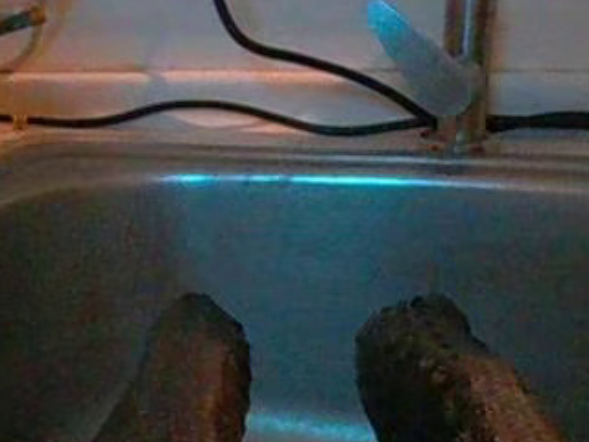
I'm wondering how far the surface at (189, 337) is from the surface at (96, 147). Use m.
0.395 m.
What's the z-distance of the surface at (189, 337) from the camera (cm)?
8.7 cm.
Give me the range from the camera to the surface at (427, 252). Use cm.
41.4 cm.
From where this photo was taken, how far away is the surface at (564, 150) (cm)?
42.3 cm.
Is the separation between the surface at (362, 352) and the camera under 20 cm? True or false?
True.
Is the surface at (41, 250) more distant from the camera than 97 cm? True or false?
False.
